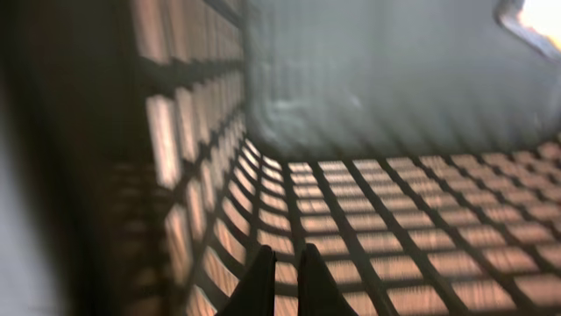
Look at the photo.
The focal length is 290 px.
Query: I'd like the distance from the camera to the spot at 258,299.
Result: 6.1 centimetres or so.
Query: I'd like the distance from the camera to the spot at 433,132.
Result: 31.4 centimetres or so.
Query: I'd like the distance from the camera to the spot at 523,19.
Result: 28.4 centimetres or so.
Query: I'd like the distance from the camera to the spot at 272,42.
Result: 27.4 centimetres or so.
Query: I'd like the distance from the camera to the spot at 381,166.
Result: 30.4 centimetres or so.
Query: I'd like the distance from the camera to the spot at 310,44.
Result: 27.3 centimetres or so.
